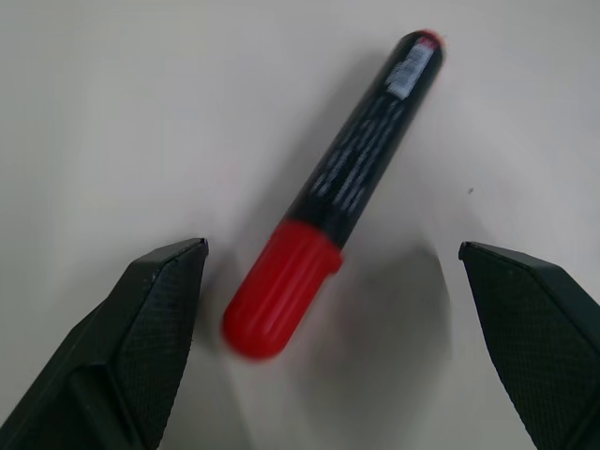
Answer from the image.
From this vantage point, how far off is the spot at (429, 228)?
Approximately 0.113 metres.
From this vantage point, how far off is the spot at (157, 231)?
Approximately 0.102 metres.
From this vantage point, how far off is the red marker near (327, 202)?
Approximately 0.096 metres.
